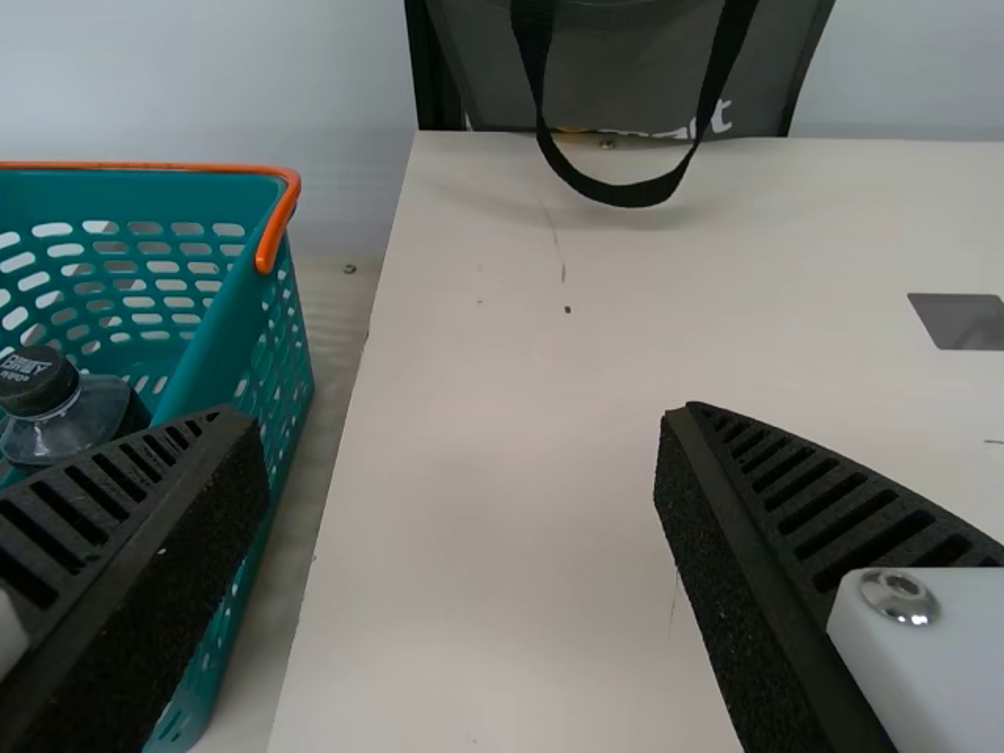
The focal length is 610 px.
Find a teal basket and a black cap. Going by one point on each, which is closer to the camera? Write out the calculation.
Teal basket: pixel (148, 270), depth ≈ 49.7 cm
Black cap: pixel (40, 380), depth ≈ 33.2 cm
Comparison: 33.2 < 49.7
Answer: black cap
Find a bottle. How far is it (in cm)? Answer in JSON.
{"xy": [65, 411], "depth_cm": 34.7}
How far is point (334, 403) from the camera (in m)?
0.532
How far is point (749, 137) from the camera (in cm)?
54.0
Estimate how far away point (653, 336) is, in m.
0.387
